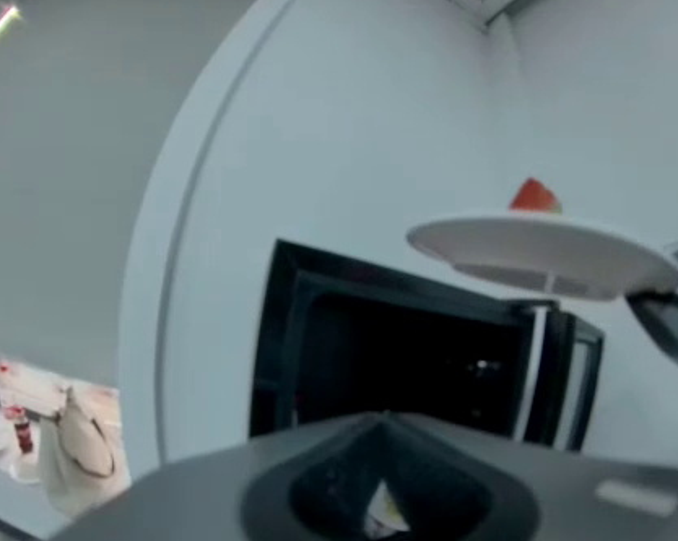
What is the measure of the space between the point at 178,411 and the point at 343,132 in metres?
0.809

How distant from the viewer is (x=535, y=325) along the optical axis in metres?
0.295

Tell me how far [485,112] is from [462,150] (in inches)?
12.06

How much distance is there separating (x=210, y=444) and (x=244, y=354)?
238 mm

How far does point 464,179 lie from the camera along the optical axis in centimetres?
74.4

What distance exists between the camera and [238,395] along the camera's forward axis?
1.652 feet

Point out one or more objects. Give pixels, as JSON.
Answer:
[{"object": "plate", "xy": [540, 249]}]

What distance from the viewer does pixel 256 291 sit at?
0.543 m

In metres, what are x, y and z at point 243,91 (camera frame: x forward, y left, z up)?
(0.580, 0.267, 0.476)

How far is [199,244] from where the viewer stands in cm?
52.6

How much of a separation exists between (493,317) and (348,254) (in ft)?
1.299

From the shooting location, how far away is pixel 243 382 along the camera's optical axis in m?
0.510

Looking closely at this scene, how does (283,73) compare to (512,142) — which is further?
(512,142)

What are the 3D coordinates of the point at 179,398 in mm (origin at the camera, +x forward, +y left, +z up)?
(473, 369, -276)

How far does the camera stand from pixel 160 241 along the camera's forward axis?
49.0 centimetres

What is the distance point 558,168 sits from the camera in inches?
23.51

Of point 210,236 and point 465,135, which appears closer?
point 210,236

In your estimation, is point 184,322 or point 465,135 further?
point 465,135
